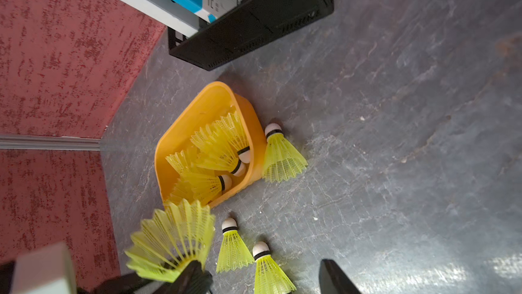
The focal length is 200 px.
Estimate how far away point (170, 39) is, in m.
0.35
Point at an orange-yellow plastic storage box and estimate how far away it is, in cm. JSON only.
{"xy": [216, 101], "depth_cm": 35.5}
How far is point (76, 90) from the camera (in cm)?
61.5
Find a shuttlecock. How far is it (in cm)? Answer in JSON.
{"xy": [278, 151], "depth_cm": 27.2}
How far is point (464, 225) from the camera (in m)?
0.20
